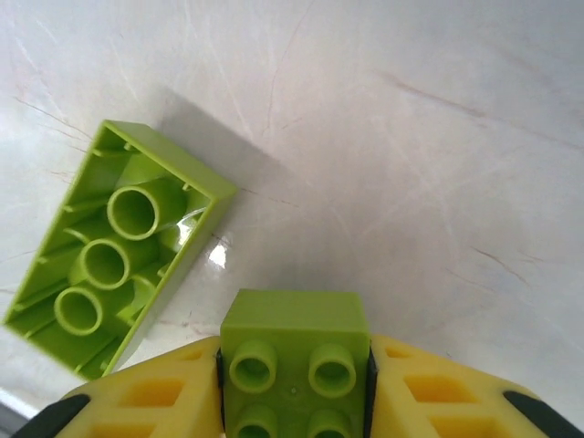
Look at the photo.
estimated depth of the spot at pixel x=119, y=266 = 9.5 centimetres
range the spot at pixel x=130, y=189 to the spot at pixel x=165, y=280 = 2.3 centimetres
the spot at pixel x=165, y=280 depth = 8.6 centimetres
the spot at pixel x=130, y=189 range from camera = 8.2 centimetres
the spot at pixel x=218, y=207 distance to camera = 9.1 centimetres
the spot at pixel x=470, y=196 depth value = 9.4 centimetres
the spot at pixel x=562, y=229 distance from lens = 9.3 centimetres
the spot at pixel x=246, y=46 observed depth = 9.4 centimetres
